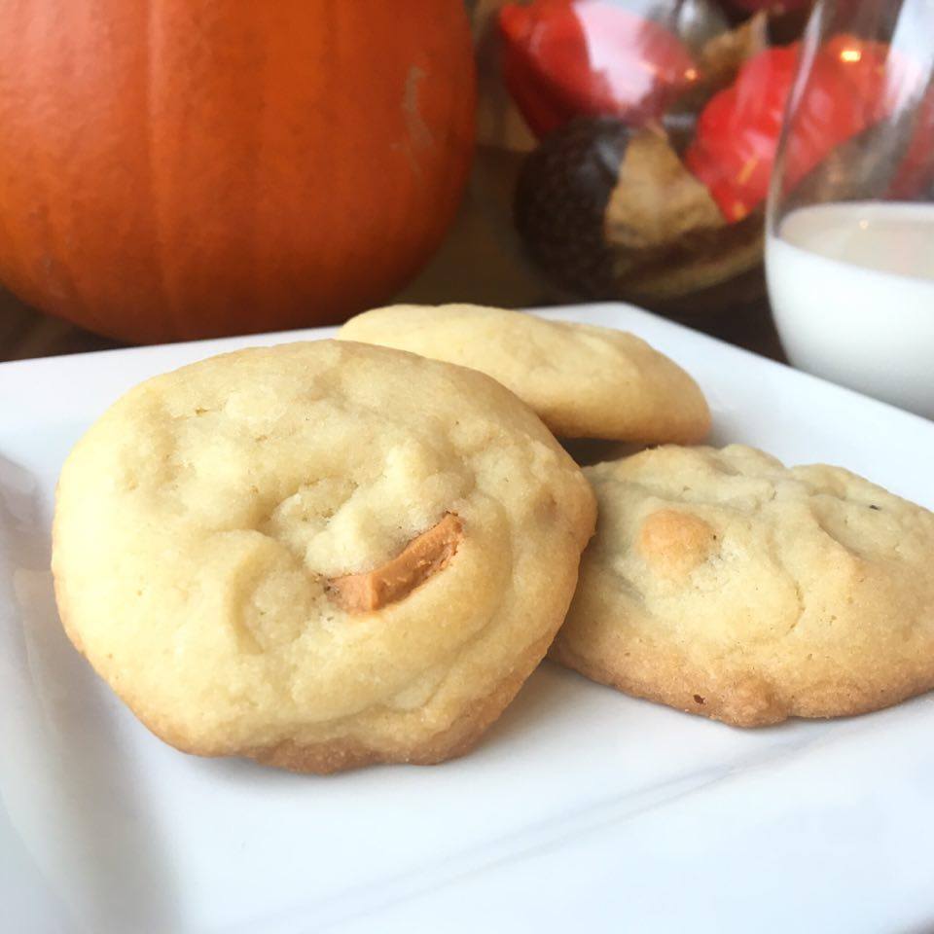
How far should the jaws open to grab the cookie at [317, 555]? Maybe 72 millimetres.
